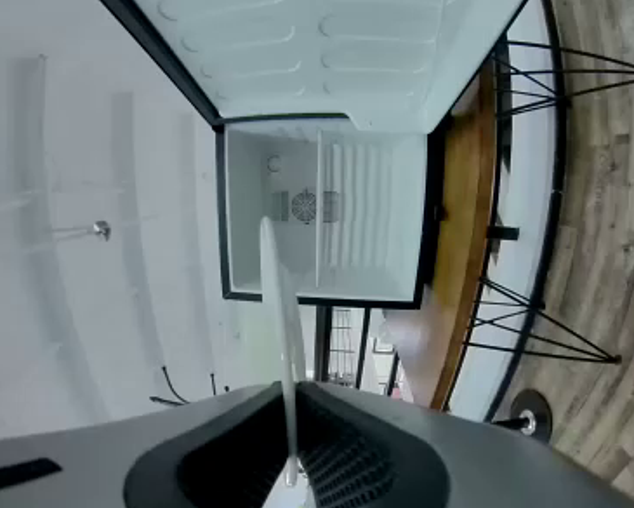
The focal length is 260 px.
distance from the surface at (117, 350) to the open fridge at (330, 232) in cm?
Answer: 376.8
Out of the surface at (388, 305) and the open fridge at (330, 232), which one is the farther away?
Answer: open fridge at (330, 232)
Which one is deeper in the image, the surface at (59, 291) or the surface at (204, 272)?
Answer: surface at (204, 272)
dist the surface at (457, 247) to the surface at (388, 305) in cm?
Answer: 25.1
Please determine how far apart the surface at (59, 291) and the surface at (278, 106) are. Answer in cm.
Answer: 328.0
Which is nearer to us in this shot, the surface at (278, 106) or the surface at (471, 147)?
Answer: surface at (471, 147)
